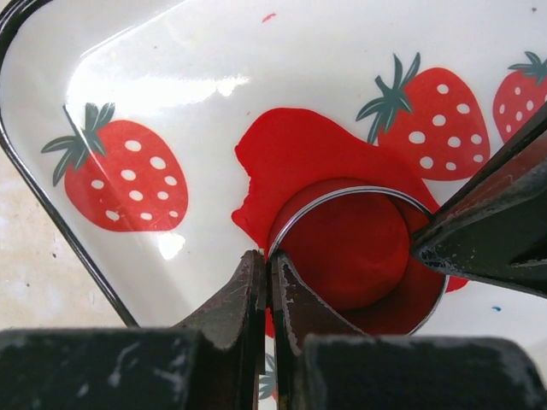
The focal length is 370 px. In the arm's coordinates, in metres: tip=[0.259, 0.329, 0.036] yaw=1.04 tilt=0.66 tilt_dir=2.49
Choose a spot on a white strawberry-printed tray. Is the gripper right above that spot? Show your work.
White strawberry-printed tray: pixel (133, 84)
Going straight down, the gripper lands at: (265, 243)
Gap right in the image ≈ -0.054 m
Gap up in the image ≈ 0.068 m
Image right, in the arm's axes = (cos(yaw), sin(yaw)) = (cos(1.04), sin(1.04)) = (0.506, 0.862)
Image up, in the arm's axes = (-sin(yaw), cos(yaw)) = (-0.862, 0.506)
Move = gap right × image right + gap up × image up = -0.054 × (0.506, 0.862) + 0.068 × (-0.862, 0.506) = (-0.086, -0.012) m
Goal = tip + move = (0.259, 0.329) + (-0.086, -0.012) = (0.173, 0.317) m
Length of the move = √((-0.086)² + (-0.012)²) = 0.087 m
Lined up (within 0.02 m)? 0.087 ≥ 0.02, so no
